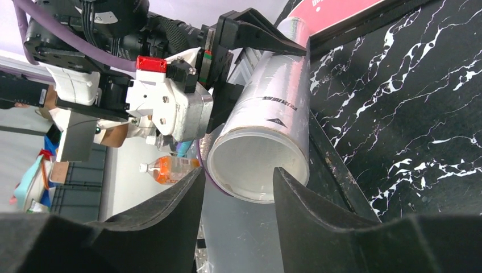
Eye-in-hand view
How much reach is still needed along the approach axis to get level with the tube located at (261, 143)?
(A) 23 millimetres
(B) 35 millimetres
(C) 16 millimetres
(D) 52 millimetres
(B)
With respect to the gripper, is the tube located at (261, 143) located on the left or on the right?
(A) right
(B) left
(A)
